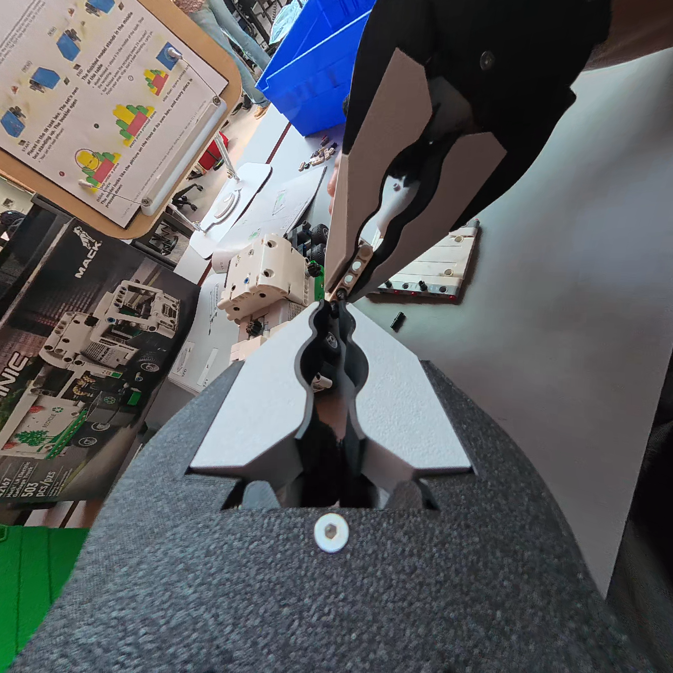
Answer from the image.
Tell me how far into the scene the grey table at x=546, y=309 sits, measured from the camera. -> Roughly 18.9 centimetres from the viewpoint.
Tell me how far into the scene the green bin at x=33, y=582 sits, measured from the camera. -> Roughly 30.6 centimetres from the viewpoint.
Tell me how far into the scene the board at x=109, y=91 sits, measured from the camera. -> Roughly 41.2 centimetres from the viewpoint.
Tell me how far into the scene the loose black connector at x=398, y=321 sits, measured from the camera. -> Roughly 24.7 centimetres from the viewpoint.
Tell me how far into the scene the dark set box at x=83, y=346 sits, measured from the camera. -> Roughly 38.0 centimetres from the viewpoint.
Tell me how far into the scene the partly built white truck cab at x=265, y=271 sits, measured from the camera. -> Roughly 22.7 centimetres from the viewpoint.
